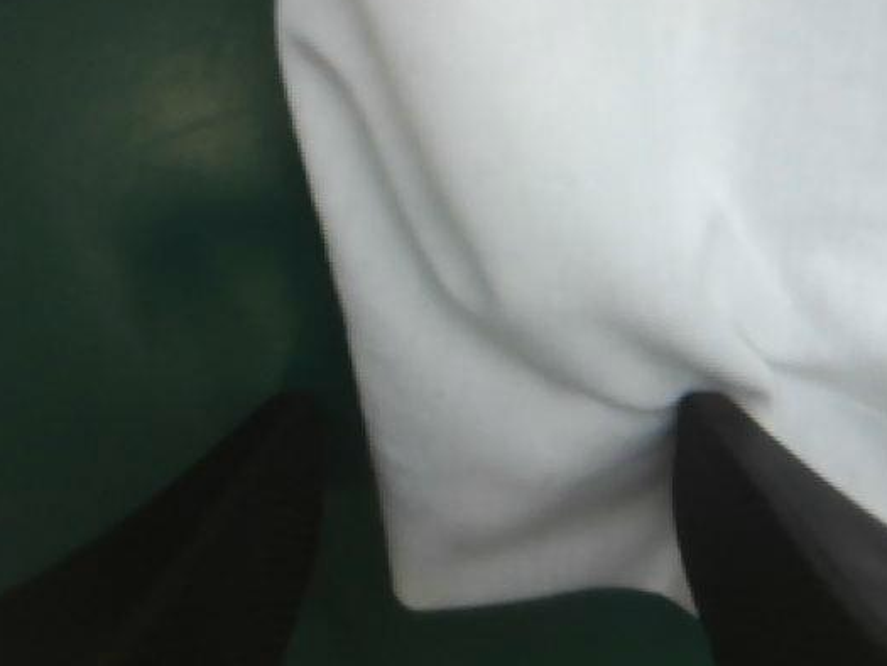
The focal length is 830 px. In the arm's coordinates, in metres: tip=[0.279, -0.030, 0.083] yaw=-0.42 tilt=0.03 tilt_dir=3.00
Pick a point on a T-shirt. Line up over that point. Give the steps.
T-shirt: pixel (673, 120)
Going straight down, the gripper lands at: (507, 451)
Gap right in the image ≈ 0.023 m
Gap up in the image ≈ 0.047 m
Image right, in the arm's axes = (cos(yaw), sin(yaw)) = (cos(-0.42), sin(-0.42)) = (0.913, -0.408)
Image up, in the arm's axes = (-sin(yaw), cos(yaw)) = (0.408, 0.913)
Move = gap right * image right + gap up * image up = 0.023 * (0.913, -0.408) + 0.047 * (0.408, 0.913) = (0.040, 0.034) m
New position = tip + move = (0.279, -0.030) + (0.040, 0.034) = (0.319, 0.004) m
Length of the move = sqrt(0.040^2 + 0.034^2) = 0.052 m
Lined up before the move (within 0.02 m)? 0.052 >= 0.02, so no
